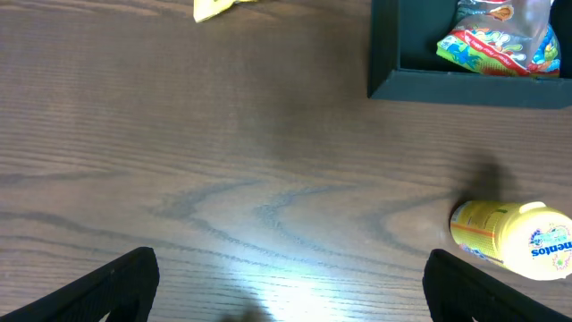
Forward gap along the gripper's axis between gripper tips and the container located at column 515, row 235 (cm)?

Around 9.7 centimetres.

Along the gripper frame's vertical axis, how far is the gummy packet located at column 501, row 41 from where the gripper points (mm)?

Up: 55 millimetres.

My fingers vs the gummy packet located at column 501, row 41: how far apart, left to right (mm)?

Right: 199 millimetres.

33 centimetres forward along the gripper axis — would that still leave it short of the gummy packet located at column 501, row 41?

Nope.

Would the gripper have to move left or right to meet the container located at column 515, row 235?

Right.

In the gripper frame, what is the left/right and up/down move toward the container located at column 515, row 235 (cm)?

Right: 16.9 centimetres, down: 7.1 centimetres.

